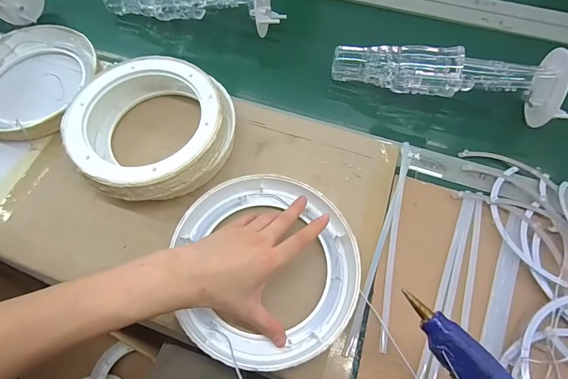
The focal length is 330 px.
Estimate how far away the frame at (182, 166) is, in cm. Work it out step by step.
Opposite edges: (60, 126), (235, 126)
Real size ≈ 24.2 cm
Size in pixels = 235 - 60 = 175 px
Depth = focal length * real size / size in pixels = 330 * 24.2 / 175 = 45.6 cm
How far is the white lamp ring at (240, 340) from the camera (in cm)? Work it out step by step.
Opposite edges: (265, 174), (265, 372)
Real size ≈ 23.2 cm
Size in pixels = 372 - 174 = 198 px
Depth = focal length * real size / size in pixels = 330 * 23.2 / 198 = 38.7 cm
